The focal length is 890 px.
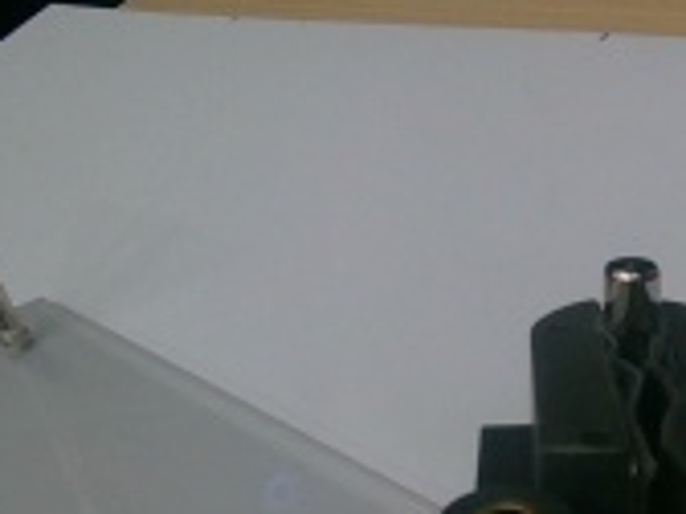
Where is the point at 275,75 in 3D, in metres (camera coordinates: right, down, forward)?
(-0.022, -0.065, 0.340)

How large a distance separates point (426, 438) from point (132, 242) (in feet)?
0.50

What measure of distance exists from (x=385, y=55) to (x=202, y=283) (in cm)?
10.4

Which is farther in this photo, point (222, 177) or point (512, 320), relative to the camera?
point (222, 177)

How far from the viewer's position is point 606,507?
2.83 inches

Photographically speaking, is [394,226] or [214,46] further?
[214,46]

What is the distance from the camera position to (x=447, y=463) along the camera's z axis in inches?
6.65

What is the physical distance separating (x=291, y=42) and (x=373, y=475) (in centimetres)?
21.9

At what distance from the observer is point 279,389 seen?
0.21 meters

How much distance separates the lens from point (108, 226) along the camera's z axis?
1.040 ft

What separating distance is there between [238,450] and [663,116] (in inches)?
5.03

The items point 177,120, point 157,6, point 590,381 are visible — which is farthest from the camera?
point 157,6

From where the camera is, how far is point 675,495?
0.08 m

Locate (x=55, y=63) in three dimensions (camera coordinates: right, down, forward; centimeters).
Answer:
(-13.1, -9.1, 47.1)

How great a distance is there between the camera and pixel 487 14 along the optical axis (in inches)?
13.43

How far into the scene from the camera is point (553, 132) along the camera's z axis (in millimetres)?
230

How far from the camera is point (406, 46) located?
306mm

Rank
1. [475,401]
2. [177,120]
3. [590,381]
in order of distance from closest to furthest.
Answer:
1. [590,381]
2. [475,401]
3. [177,120]

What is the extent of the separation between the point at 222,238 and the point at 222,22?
16.2cm

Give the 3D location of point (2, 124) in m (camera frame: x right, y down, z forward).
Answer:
(-0.145, -0.057, 0.440)

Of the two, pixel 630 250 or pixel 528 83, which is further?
pixel 528 83

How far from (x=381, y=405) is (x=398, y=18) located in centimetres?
22.7

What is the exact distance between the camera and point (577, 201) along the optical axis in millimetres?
205
